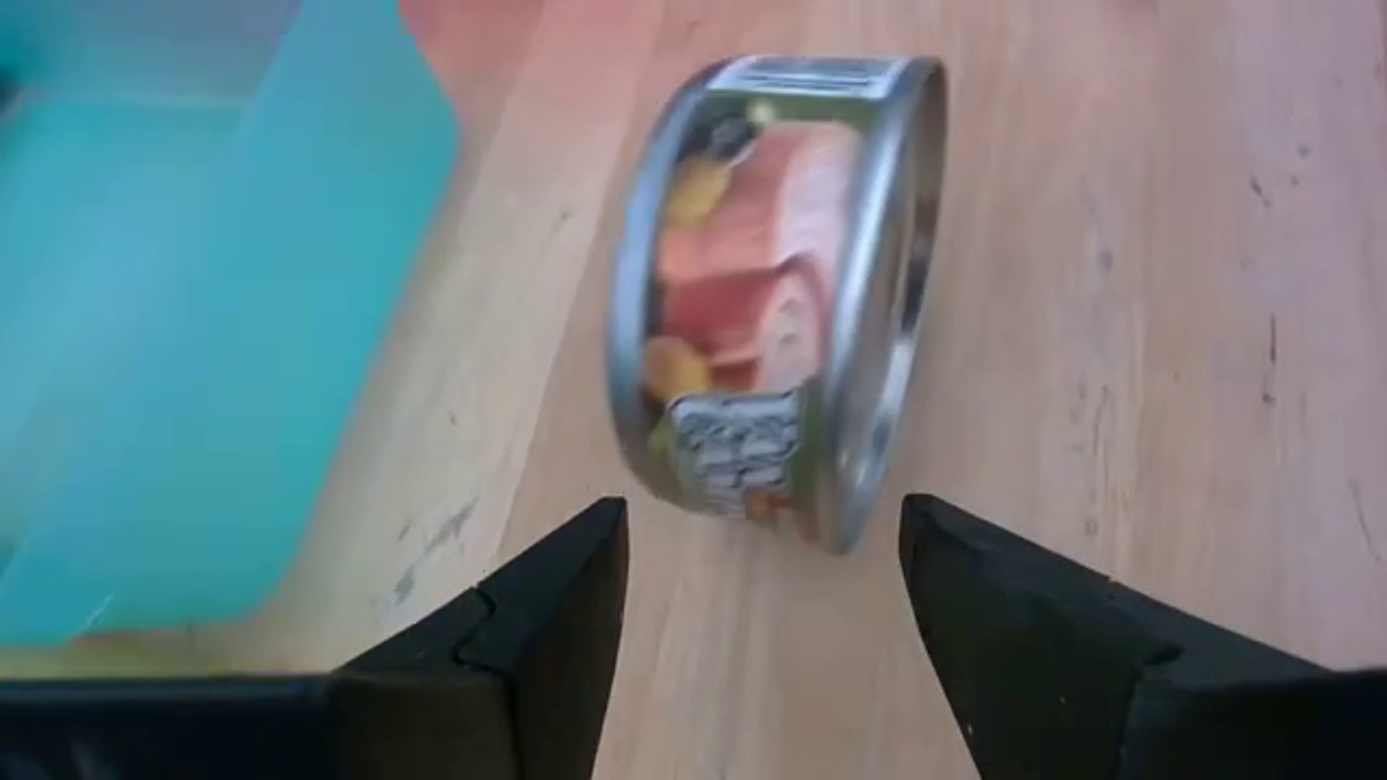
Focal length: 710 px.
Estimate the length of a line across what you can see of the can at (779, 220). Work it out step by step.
True span ≈ 6.7 cm
Edges: (731, 516), (806, 59)
Span in pixels = √((806 - 731)² + (516 - 59)²) = 463 px
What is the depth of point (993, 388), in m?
0.157
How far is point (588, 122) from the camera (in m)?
0.216
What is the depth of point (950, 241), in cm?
17.2
